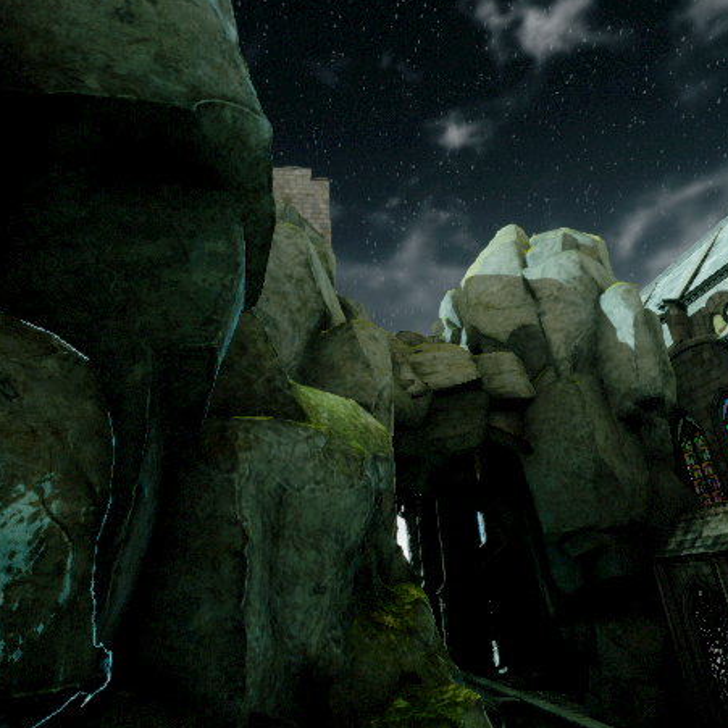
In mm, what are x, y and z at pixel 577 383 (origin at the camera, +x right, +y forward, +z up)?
(9051, 22800, -764)

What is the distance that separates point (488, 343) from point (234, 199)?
22482mm

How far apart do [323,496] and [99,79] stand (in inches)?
190

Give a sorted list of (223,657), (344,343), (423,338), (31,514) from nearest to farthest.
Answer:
1. (31,514)
2. (223,657)
3. (344,343)
4. (423,338)

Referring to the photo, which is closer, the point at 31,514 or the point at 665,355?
the point at 31,514

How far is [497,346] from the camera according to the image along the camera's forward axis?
26204 mm

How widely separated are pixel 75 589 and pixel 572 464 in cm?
2148

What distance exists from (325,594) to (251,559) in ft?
4.72

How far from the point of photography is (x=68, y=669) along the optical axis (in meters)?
3.65

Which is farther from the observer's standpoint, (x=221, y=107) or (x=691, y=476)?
(x=691, y=476)

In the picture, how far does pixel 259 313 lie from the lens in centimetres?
1144

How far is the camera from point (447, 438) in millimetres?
23176

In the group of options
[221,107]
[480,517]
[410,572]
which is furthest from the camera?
[480,517]

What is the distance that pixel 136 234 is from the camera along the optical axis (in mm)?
4853

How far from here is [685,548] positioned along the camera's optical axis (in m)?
20.0

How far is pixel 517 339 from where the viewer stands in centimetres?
2590

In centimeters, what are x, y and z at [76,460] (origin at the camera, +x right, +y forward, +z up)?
(-219, 383, -73)

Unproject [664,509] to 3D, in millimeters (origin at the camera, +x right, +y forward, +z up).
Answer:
(11957, 21797, -5756)

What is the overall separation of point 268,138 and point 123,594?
4892mm

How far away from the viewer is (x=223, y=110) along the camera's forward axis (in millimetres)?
5056

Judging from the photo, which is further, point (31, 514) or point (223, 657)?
point (223, 657)

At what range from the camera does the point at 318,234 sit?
16.1 m

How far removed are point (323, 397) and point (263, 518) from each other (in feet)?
9.09
